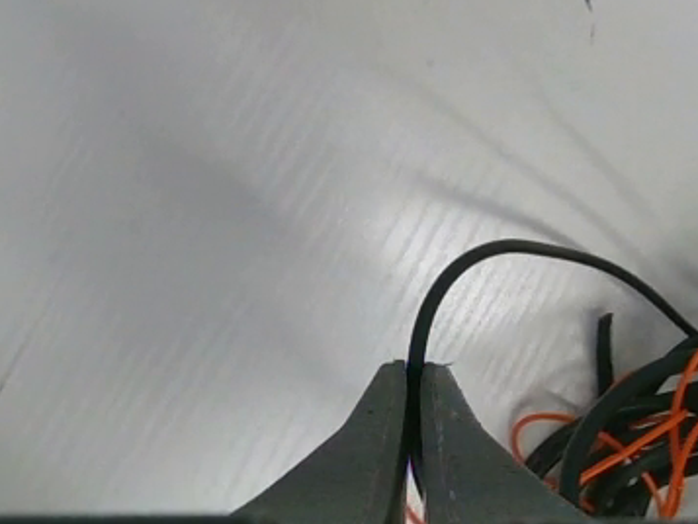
### Along the viewing direction, how far away is the surface at <139, 425>, in centimeters? Number only.
22.8

### Checking: how far is the surface at <640, 405> from my camera right now, in centimeters? Number only.
20.4

### Looking at this photo, what's the depth of the surface at <151, 276>, in centimeters? Number only.
22.3

### Report the depth value at the surface at <223, 284>. Use centimeters. Number only.
22.4

